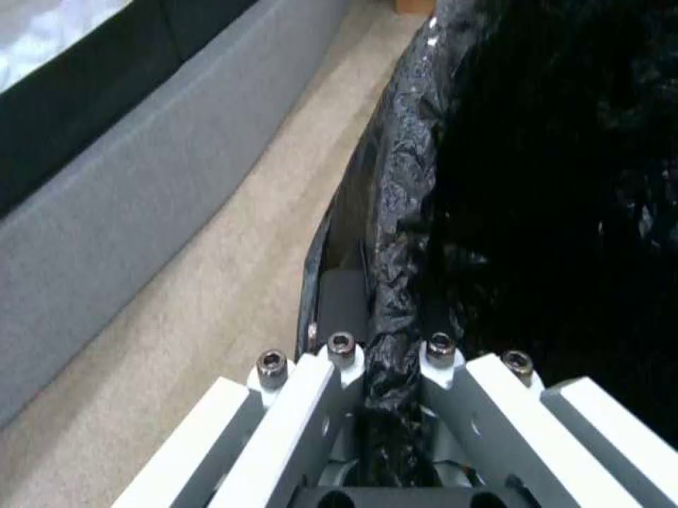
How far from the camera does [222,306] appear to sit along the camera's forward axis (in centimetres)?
52.6

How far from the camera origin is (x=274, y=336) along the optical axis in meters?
0.49

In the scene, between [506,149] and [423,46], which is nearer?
[423,46]

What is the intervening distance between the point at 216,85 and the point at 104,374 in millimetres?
369

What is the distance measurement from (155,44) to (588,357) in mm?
556

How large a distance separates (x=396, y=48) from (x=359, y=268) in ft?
2.98

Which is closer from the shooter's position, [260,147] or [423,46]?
[423,46]

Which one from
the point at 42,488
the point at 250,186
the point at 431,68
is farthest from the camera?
the point at 250,186

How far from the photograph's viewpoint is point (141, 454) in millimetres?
421

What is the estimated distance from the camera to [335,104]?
789mm

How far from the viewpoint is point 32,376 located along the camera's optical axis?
1.491ft

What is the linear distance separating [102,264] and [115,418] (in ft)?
0.53

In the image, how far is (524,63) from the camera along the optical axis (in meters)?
0.16

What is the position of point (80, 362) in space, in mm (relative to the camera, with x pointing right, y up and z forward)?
(-376, -113, 493)

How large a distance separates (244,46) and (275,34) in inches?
3.79

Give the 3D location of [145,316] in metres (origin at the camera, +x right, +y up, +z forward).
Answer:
(-0.301, -0.068, 0.526)

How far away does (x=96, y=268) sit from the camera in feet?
1.57

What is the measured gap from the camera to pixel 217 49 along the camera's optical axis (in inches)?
22.37

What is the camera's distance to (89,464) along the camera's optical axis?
420 millimetres

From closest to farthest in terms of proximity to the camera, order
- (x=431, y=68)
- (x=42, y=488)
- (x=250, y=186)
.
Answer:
(x=431, y=68)
(x=42, y=488)
(x=250, y=186)

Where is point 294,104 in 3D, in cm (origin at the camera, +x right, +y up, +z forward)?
(-10.7, 26.4, 79.1)

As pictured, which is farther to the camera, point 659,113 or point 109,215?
point 109,215

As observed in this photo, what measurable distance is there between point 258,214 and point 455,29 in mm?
536
